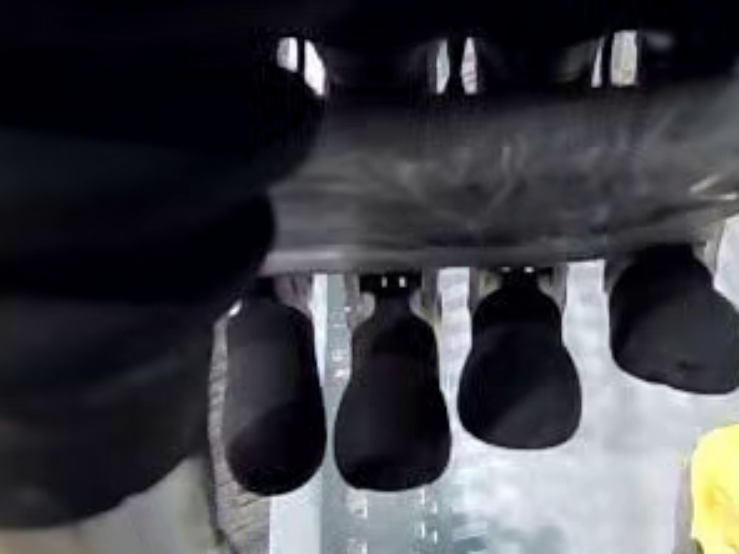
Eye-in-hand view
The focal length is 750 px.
From the camera, how far is the spot at (x=600, y=432) in m? Leave out the unit.
0.355

What is the direct line distance between the spot at (x=428, y=273) and the spot at (x=420, y=358) in m? Leave out the unit.
0.016

How far are the spot at (x=248, y=168) and the spot at (x=171, y=470) from each other in m? Leave out the unit.
0.030

Could you figure out which of the spot at (x=675, y=515) and the spot at (x=428, y=273) is farther away?
spot at (x=675, y=515)

